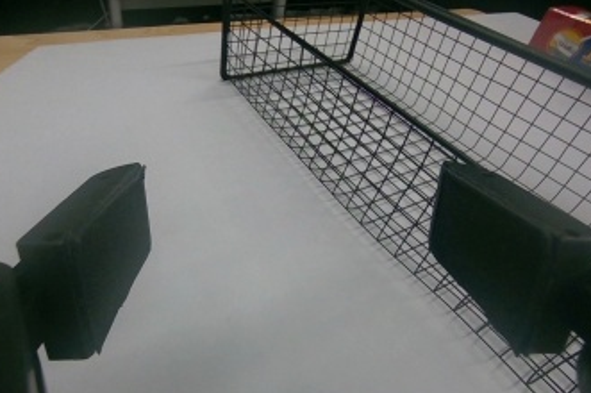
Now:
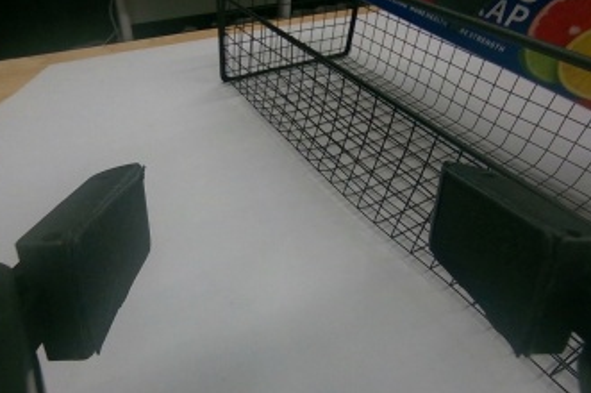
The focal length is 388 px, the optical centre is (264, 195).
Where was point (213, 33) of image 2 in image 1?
[215, 27]
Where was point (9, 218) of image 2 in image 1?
out of view
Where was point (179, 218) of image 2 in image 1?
[173, 222]
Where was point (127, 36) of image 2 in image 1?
[117, 22]
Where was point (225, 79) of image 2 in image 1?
[225, 77]
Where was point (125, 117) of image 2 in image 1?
[119, 108]
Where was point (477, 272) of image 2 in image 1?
on the gripper
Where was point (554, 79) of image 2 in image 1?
moved
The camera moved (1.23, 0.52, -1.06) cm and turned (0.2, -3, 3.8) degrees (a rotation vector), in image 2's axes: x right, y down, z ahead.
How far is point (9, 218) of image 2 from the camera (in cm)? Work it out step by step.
Same point in image 1: out of view, so can't triangulate
Depth ≈ 22.3 cm
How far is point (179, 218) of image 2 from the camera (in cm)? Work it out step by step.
Same point in image 1: (173, 222)
Lens distortion: small
With the camera's turn undone = (173, 222) rotated by (-0.2, 3, -3.8) degrees = (196, 228)
Disparity in x = 196 - 179 = 17 px
Pixels from centre = 196 - 264 = -68 px
Depth = (focal length * move right - pixels from centre * move ahead) / disparity = (388 * 1.23 - (-68) * (-1.06)) / 17 = (477.24 - 72.08) / 17 = 405.16 / 17 = 23.8 cm
